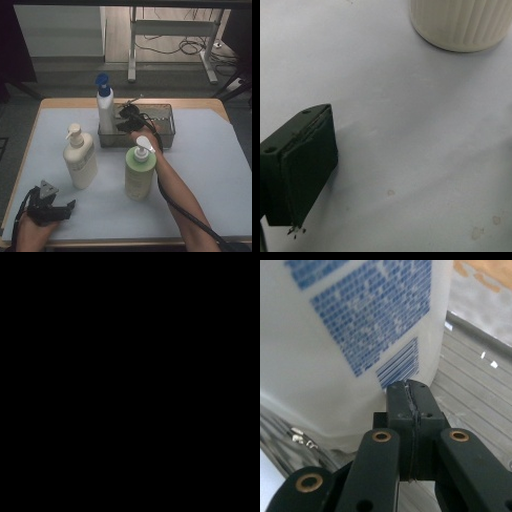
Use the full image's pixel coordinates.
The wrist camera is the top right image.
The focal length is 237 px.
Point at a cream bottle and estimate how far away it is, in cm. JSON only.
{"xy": [468, 18], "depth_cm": 10.7}
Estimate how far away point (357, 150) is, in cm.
10.3
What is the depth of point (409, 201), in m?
0.095
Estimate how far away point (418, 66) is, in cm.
12.2
